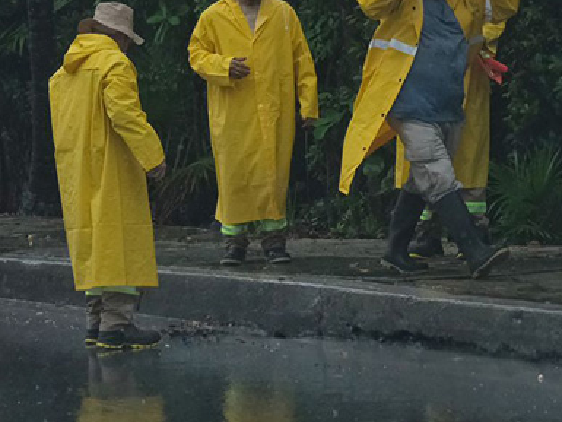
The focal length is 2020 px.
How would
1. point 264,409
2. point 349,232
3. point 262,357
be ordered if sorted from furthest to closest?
point 349,232 → point 262,357 → point 264,409

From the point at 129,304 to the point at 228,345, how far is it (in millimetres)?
552

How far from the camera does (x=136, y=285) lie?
9.82 m

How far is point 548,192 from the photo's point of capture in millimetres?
13460

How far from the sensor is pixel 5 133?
1897 cm

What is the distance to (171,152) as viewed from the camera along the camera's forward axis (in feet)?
54.3

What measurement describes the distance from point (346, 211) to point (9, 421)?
7.45 m

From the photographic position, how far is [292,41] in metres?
12.1

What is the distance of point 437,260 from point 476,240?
1396mm

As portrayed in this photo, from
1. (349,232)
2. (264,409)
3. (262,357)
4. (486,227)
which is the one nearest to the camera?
(264,409)

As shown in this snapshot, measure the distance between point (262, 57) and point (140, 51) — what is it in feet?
16.8

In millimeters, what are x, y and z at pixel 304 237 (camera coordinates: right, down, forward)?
(170, 192, 14859)

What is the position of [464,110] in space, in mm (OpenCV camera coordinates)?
(1040, -571, 11504)

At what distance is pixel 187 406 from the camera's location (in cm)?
813

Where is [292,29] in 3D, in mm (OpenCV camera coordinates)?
(70, -1084, 12091)

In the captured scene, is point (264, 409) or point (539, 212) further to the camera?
point (539, 212)

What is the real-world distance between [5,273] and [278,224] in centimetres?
200

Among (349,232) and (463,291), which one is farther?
(349,232)

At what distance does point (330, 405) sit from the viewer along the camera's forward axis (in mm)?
8086

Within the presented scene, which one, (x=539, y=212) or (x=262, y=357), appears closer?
(x=262, y=357)

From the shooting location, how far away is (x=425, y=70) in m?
10.7

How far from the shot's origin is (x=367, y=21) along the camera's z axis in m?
14.6

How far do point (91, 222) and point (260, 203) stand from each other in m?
2.29
